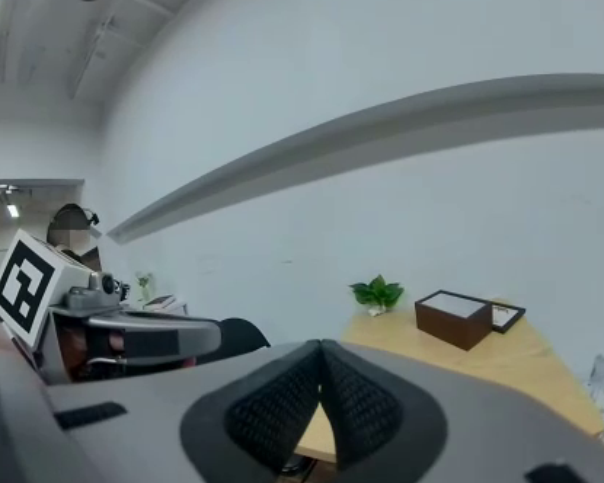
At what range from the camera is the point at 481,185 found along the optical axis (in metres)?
0.637

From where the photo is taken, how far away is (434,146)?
2.296 feet

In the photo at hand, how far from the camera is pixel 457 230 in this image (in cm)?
69.9

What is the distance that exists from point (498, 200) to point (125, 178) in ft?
8.422

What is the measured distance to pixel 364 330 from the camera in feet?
2.463

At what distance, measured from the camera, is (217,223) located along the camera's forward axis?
4.305 feet

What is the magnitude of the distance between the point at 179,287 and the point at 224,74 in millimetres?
1507

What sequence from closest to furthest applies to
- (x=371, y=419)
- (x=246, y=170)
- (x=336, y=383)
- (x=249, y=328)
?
(x=371, y=419), (x=336, y=383), (x=249, y=328), (x=246, y=170)

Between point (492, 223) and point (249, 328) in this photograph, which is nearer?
point (492, 223)

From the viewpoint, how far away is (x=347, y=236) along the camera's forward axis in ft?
3.020

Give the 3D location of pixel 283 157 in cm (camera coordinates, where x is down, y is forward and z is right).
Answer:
(-40.6, 102.9, -9.6)

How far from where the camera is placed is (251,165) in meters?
1.088

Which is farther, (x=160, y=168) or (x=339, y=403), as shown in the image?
(x=160, y=168)

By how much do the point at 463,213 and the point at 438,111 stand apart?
0.403 meters

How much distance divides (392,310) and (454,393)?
88.7cm

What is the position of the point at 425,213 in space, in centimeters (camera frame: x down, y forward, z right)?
(-10.6, 75.1, 46.6)

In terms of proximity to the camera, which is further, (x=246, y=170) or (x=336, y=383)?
(x=246, y=170)

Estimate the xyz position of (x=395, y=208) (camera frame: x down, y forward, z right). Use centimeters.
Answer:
(-12.7, 80.7, 36.3)

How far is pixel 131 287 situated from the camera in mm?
2032

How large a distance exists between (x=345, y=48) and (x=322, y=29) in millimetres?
173

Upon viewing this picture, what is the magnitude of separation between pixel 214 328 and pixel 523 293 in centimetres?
100.2

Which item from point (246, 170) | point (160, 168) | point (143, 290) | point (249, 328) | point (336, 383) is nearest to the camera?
point (336, 383)

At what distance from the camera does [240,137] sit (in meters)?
0.943
